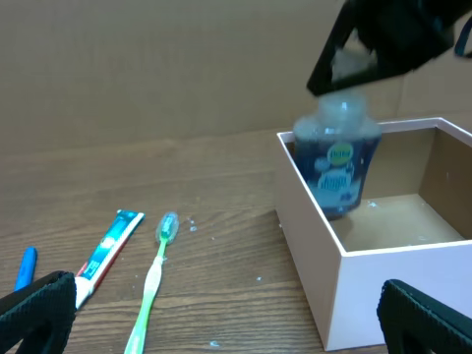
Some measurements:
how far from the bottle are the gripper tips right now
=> 0.231 m
